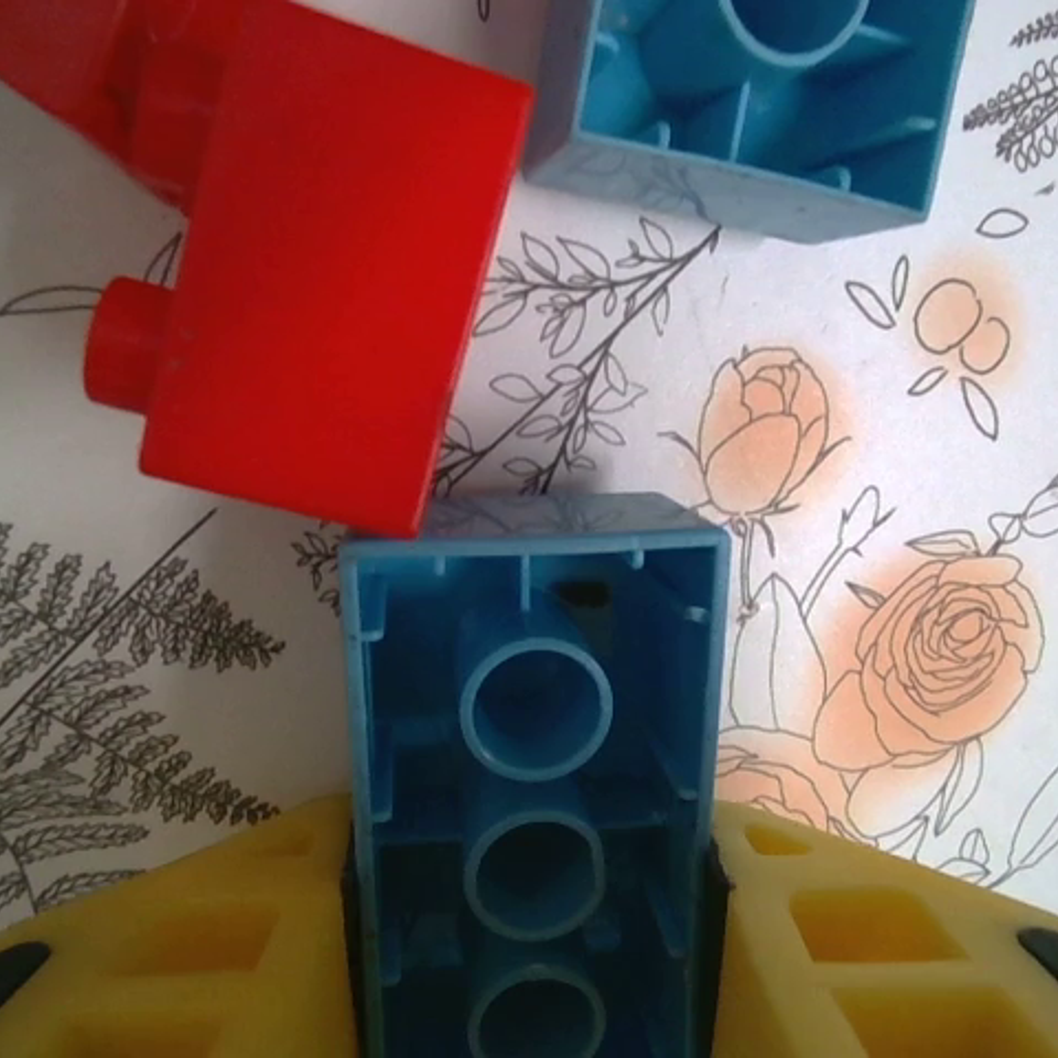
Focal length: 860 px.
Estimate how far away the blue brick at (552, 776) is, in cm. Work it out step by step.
Physical size ≈ 3.2 cm
Edge pixels: (353, 776), (710, 776)
Size in pixels = 710 − 353 = 357 px
Depth = focal length × physical size ÷ size in pixels = 860 × 3.2 ÷ 357 = 7.7 cm
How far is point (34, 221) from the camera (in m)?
0.079
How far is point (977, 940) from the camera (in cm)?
6.3
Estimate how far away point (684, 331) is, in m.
0.093
